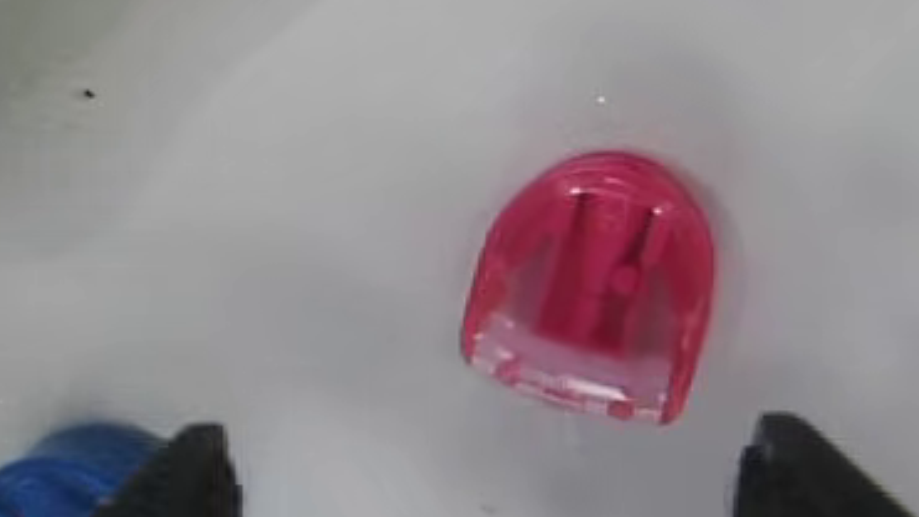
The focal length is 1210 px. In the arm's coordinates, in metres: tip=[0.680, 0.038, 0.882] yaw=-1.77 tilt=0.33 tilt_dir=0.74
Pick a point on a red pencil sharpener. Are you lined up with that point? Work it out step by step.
Red pencil sharpener: pixel (590, 283)
Going straight down, the gripper lands at: (586, 266)
Offset right in the image ~ 0.001 m
Offset up in the image ~ -0.003 m
Image right, in the arm's axes = (cos(yaw), sin(yaw)) = (cos(-1.77), sin(-1.77)) = (-0.198, -0.980)
Image up, in the arm's axes = (-sin(yaw), cos(yaw)) = (0.980, -0.198)
Move = offset right * image right + offset up * image up = 0.001 * (-0.198, -0.980) + (-0.003) * (0.980, -0.198) = (-0.003, 0.000) m
Goal = tip + move = (0.680, 0.038) + (-0.003, 0.000) = (0.677, 0.038) m
Length of the move = sqrt((-0.003)**2 + 0.000**2) = 0.003 m
Lined up (within 0.02 m)? 0.003 < 0.02, so yes
